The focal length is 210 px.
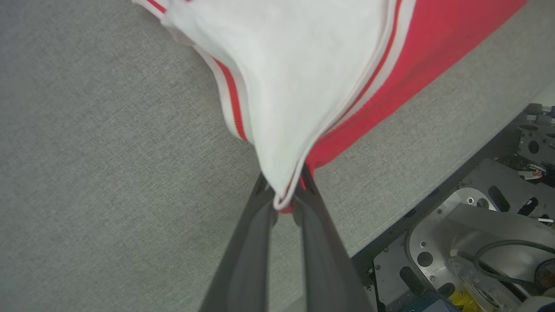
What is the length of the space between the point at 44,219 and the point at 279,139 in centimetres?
17.6

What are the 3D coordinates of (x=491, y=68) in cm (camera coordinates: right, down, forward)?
(17.5, -6.5, 16.5)

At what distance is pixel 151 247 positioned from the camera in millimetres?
144

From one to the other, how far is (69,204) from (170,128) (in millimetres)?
88

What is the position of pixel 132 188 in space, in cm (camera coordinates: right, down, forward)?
(-9.9, 2.8, 14.1)

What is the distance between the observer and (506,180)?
0.381 m

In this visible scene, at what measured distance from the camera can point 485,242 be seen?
0.894 feet

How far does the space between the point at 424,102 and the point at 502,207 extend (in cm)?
40.8

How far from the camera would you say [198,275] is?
15.0 cm

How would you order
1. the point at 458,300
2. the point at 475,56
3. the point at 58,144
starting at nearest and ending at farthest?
the point at 58,144 < the point at 475,56 < the point at 458,300

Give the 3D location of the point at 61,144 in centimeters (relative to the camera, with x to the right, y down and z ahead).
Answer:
(-14.7, -0.2, 13.7)

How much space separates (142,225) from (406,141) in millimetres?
202

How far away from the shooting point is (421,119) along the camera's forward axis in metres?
0.161

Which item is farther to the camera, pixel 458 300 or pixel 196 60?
pixel 458 300

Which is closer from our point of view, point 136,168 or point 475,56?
point 136,168

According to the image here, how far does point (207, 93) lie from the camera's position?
0.142 metres

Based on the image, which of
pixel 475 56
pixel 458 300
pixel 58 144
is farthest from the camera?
pixel 458 300

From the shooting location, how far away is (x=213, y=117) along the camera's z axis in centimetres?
14.3

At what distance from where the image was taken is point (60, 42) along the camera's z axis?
0.136m

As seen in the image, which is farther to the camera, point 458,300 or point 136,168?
point 458,300

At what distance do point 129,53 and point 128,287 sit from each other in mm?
163

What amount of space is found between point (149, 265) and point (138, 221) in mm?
33

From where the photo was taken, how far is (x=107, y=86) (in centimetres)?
13.8
